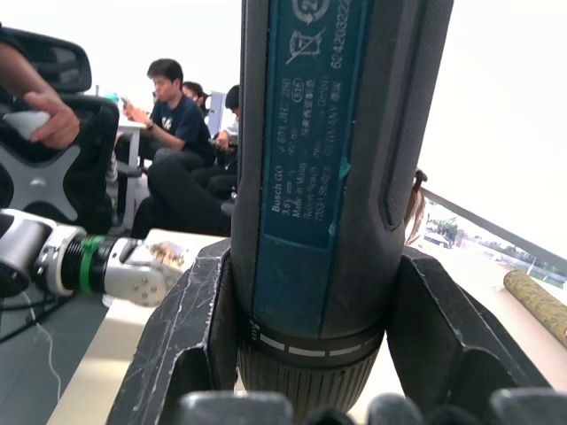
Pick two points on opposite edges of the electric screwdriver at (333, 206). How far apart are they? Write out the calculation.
Physical span ≈ 3.2 cm
Edge pixels: (235, 201), (404, 210)
Span in pixels = √((404 - 235)² + (210 - 201)²) = 169 px
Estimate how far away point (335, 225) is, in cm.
6.1
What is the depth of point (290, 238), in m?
0.064
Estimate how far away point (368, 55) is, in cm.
5.4
